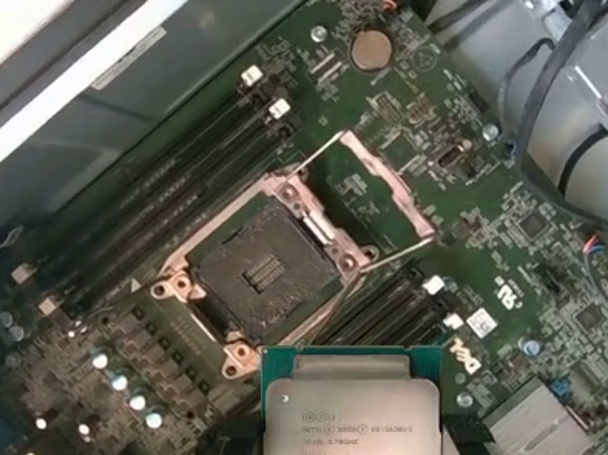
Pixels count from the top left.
When the dark socket is pulled away from the cpu, which side of the dark socket goes first, right or left? Return JSON.
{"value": "left"}
First claim: the round coin battery located at [369, 47] is not nearer the camera than the cpu. Second claim: the cpu is not nearer the camera than the round coin battery located at [369, 47]. Which is accurate, the second claim or the first claim? Return JSON.
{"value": "the first claim"}
If this photo were flipped left-to-right, would the dark socket appear to the left or right of the cpu? Return JSON.
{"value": "right"}
A curtain is raised over the photo from its bottom edge. Which of the dark socket or the cpu gets covered first? Return JSON.
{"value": "the cpu"}
If this photo were flipped upside down, would the cpu appear above the round coin battery located at [369, 47]? Return JSON.
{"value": "yes"}
